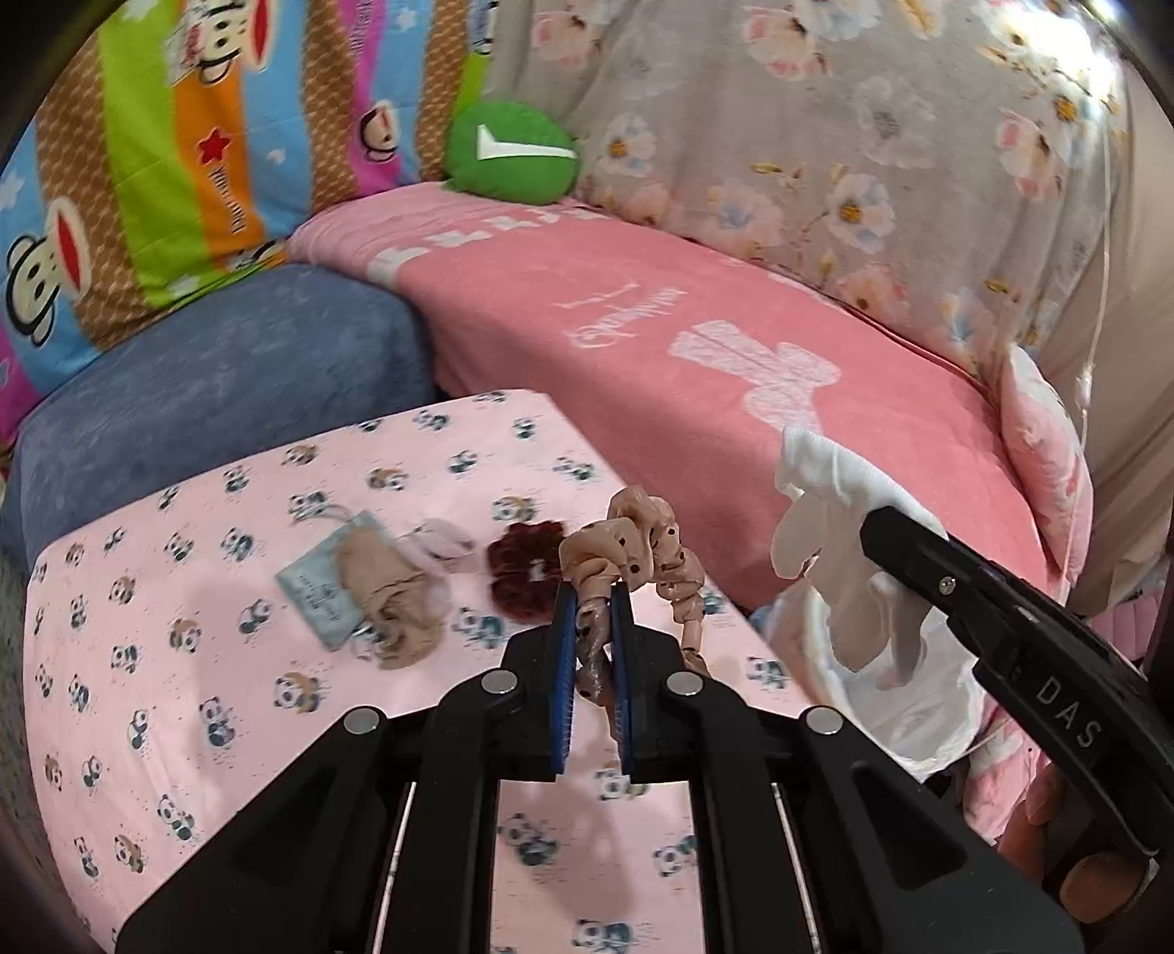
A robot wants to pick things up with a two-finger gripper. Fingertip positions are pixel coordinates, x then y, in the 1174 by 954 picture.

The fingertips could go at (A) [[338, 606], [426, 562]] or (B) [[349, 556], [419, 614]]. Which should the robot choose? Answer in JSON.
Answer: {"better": "A", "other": "finger_hits_object"}

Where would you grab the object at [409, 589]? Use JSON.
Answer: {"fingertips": [[347, 619], [440, 570]]}

